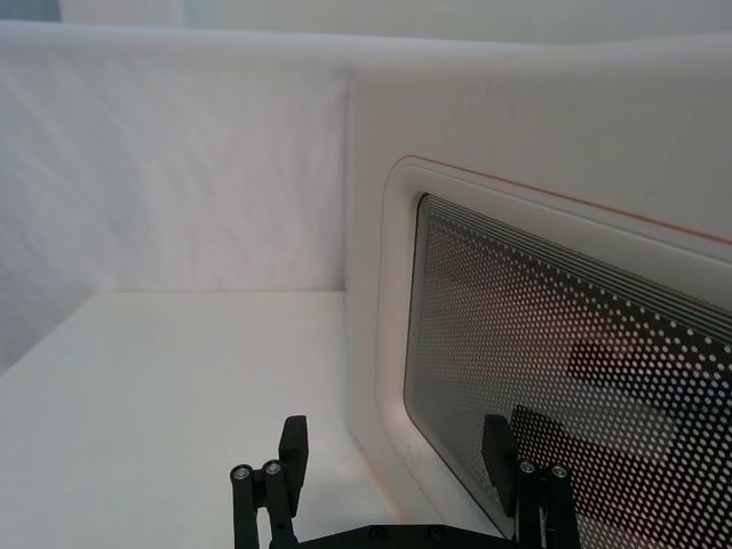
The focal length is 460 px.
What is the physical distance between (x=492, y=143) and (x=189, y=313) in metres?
0.441

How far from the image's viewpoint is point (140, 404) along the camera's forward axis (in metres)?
0.373

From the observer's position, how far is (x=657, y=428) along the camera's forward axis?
130mm

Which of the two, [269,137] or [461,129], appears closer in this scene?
[461,129]

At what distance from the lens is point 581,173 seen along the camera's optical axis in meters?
0.129

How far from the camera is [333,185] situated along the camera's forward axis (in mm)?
536

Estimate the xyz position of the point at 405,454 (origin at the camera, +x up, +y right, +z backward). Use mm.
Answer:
(-107, 21, -268)

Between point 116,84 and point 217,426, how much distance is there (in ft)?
1.187

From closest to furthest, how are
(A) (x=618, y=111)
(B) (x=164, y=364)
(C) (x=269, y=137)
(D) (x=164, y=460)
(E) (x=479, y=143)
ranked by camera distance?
(A) (x=618, y=111) < (E) (x=479, y=143) < (D) (x=164, y=460) < (B) (x=164, y=364) < (C) (x=269, y=137)

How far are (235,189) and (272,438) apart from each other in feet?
0.966

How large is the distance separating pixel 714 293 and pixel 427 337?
5.81 inches

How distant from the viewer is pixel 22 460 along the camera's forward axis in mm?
315

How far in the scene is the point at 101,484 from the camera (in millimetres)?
303

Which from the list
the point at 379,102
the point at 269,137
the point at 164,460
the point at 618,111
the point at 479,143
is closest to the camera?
the point at 618,111

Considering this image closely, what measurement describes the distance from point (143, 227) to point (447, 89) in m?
0.458

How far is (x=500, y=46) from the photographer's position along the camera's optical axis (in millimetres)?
505

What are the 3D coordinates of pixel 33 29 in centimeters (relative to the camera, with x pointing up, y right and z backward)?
(24.0, -32.9, -44.1)

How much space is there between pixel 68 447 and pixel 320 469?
18.5 centimetres

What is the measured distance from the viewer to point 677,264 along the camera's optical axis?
0.111 metres

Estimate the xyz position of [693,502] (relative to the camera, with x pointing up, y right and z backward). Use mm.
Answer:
(-63, 89, -123)

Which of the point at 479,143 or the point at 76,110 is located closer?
the point at 479,143

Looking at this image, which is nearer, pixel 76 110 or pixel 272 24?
pixel 76 110

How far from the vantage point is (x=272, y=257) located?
1.853 ft
